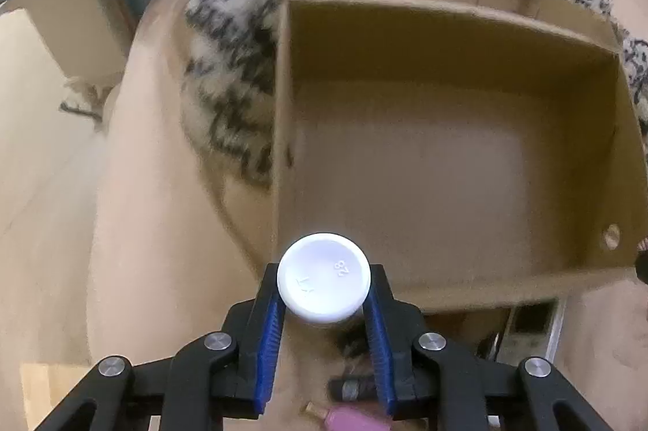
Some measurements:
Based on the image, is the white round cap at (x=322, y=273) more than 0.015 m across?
Yes.
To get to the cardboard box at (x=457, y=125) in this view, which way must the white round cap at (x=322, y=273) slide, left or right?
right
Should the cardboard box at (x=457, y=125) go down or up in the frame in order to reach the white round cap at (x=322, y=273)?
down
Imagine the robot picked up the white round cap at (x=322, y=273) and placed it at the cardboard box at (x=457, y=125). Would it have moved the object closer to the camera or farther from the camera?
farther
